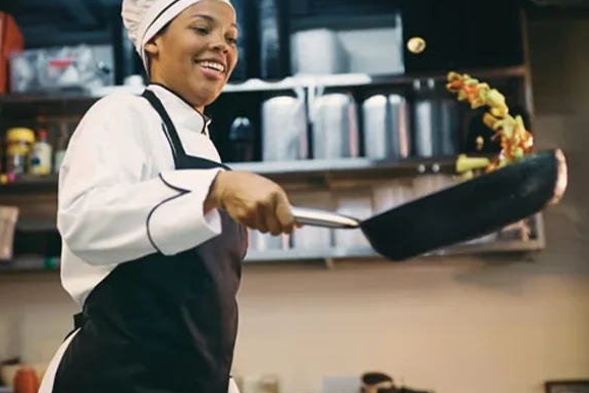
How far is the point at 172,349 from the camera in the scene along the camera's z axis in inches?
48.7

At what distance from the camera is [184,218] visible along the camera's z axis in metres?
1.10

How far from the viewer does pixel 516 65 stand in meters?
3.73

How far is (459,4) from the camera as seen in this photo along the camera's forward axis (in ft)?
12.6

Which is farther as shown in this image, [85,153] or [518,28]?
[518,28]

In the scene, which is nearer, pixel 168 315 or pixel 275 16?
pixel 168 315

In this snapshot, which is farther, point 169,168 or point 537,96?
point 537,96

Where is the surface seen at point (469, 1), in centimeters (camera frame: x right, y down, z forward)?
(67, -75, 384)

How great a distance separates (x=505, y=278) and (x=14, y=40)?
220 cm

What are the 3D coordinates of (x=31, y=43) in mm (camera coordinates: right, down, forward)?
(-1157, -672, 4257)

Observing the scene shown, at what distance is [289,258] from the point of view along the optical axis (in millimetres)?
3667

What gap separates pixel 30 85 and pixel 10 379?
1.14 metres

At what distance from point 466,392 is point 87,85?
191 cm

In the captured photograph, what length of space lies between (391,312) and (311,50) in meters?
1.10

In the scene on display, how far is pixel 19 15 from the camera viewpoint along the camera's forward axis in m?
4.14

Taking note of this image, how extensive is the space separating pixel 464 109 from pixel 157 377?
276 cm

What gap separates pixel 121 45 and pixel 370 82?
3.29ft

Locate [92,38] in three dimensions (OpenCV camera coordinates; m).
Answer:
(-0.87, -0.68, 4.20)

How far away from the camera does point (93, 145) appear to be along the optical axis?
1.23 metres

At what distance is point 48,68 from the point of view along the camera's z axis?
3833 millimetres

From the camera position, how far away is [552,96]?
4165mm
